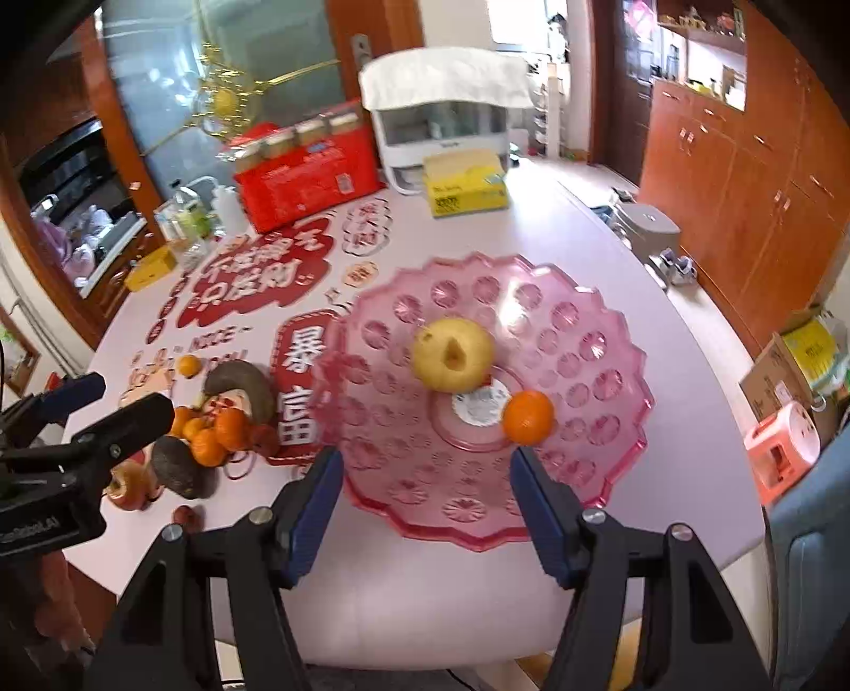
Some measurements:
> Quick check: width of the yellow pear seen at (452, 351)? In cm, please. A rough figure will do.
7cm
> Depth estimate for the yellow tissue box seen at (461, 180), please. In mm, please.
476mm
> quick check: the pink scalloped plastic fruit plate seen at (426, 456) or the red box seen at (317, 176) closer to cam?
the pink scalloped plastic fruit plate
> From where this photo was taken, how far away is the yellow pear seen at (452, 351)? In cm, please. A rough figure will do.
27cm
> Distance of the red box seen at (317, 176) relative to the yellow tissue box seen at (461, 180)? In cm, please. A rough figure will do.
29cm
